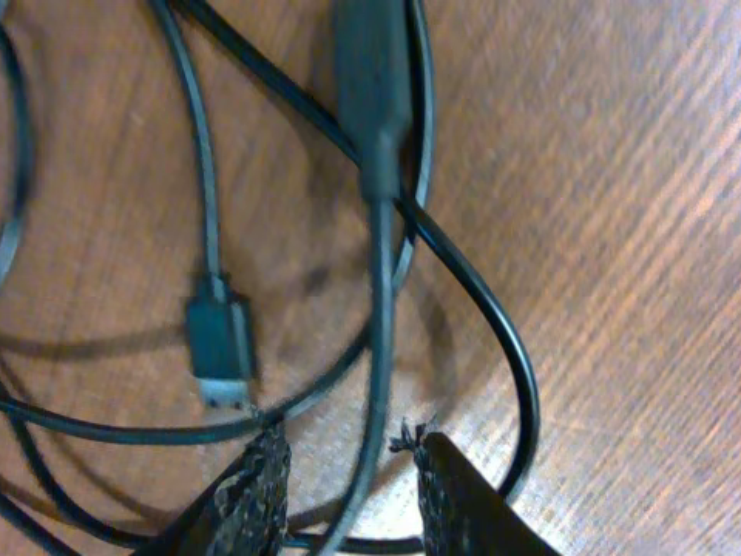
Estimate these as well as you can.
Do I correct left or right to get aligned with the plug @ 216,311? left
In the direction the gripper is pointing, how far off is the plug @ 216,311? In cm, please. about 1.7 cm
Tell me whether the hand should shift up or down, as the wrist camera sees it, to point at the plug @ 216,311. up
